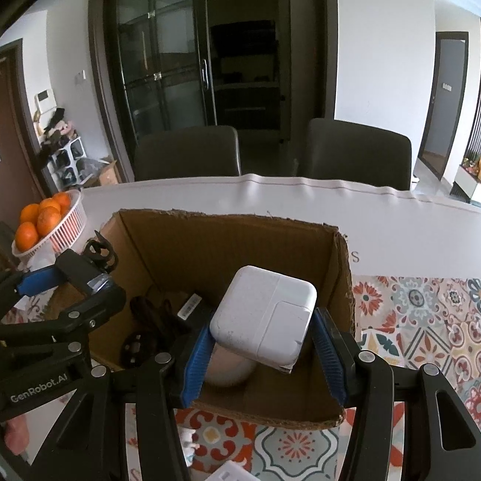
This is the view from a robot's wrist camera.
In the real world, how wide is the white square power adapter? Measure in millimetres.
Approximately 42mm.
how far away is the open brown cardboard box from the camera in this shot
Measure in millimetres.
202mm or so.
